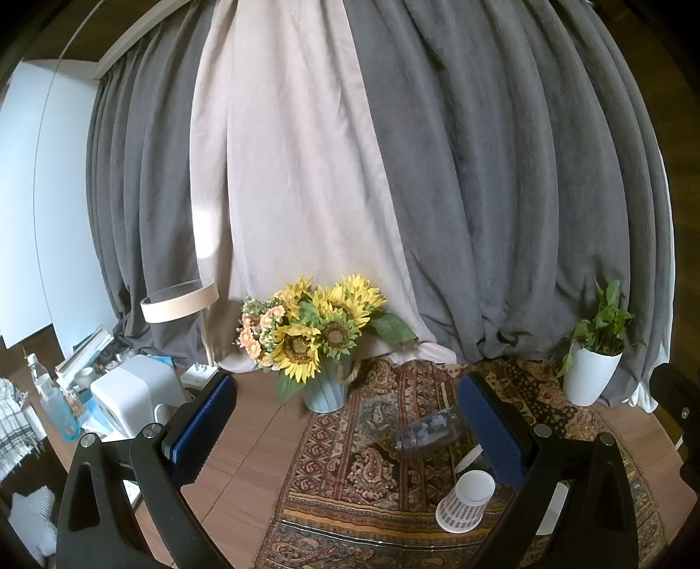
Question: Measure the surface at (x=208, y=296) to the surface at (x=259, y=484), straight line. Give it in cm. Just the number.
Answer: 35.9

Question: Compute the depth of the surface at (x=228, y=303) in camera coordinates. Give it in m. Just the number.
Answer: 0.706

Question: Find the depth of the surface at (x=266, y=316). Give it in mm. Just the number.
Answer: 427

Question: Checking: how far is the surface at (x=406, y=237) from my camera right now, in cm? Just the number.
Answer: 57.7

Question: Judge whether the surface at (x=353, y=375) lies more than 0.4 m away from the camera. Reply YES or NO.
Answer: YES.

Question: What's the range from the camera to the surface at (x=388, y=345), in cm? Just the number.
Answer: 62.4

